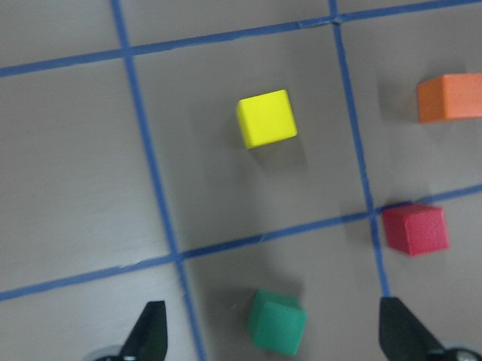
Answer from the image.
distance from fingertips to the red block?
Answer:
28.3cm
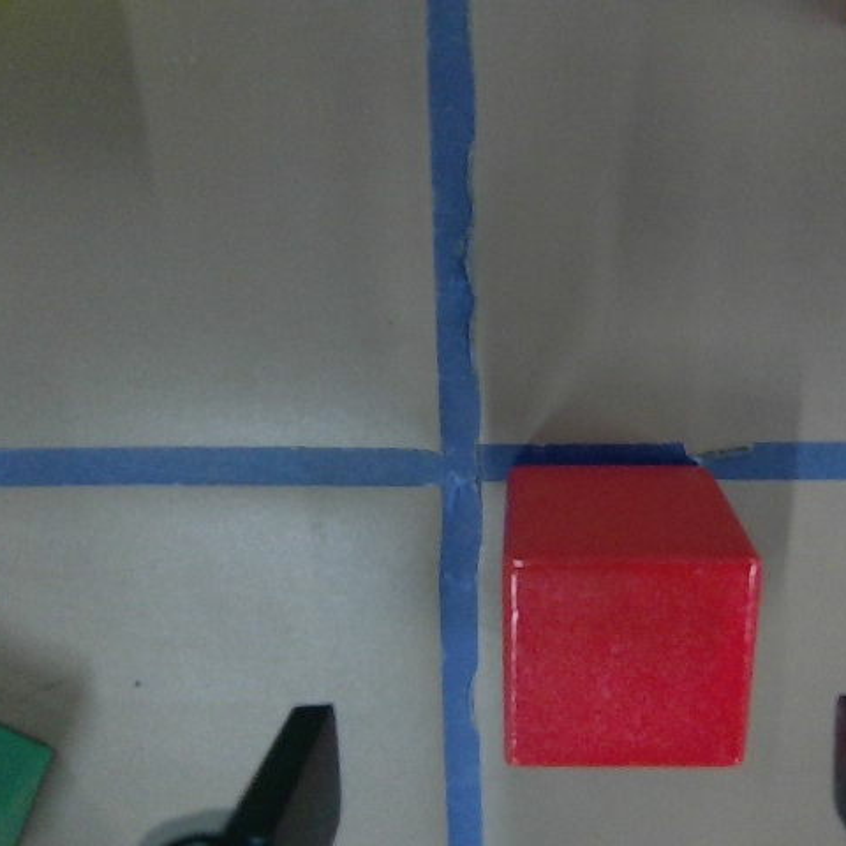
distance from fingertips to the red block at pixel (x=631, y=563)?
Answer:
3.3cm
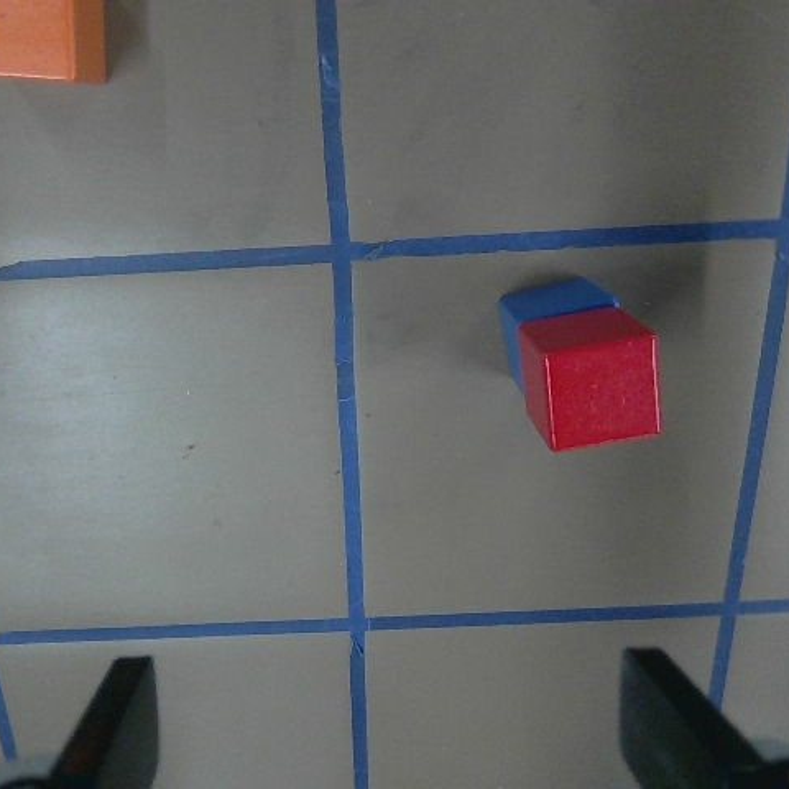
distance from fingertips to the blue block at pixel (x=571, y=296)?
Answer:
27.5cm
